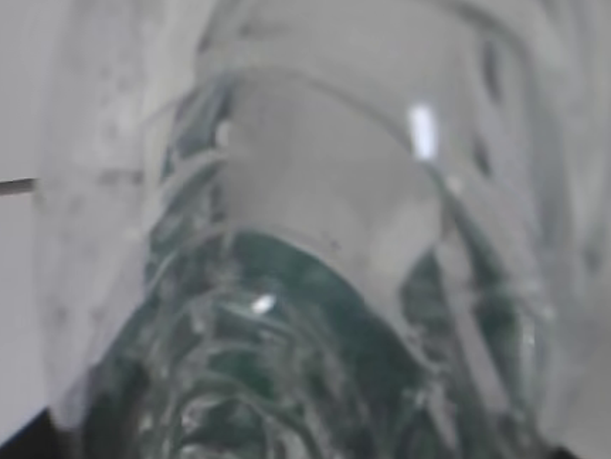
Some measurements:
**The surface at [21, 326] — depth in inches? No need to be exact. Reply in plain English.**
I'd say 16 in.

**Given 6.6 in, is the surface at [122, 388] nearer the camera than that?**
yes

**Which is farther away in this picture, the surface at [129, 386] or the surface at [20, 63]? Reply in plain English.**
Farther: the surface at [20, 63]

**Range to the surface at [579, 454] in inches? No need to be exact. Reply in plain English.**
Roughly 10 in from the viewpoint.

**Give me the depth of the surface at [589, 380]. Measure in inches. No need to be exact. Reply in plain English.**
About 9 in.

